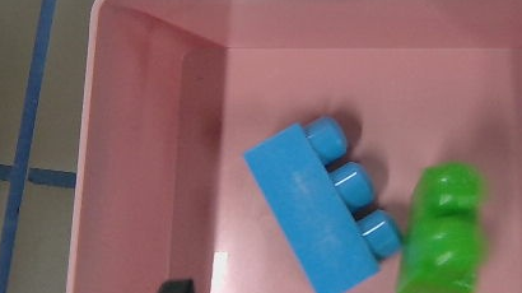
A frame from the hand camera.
In the image, which direction should the green block seen at (439, 237) be nudged to increase its distance from the light-blue block seen at (318, 213), right or left?
=> Right.
Does nudging the light-blue block seen at (318, 213) on its right side, as the camera sees it, move it closer or farther, relative to the green block seen at (439, 237)?
=> Farther.
If the image were mistakenly rotated a full 360 degrees, which side of centre would the pink box seen at (134, 181) land on, right or left?
=> Left.
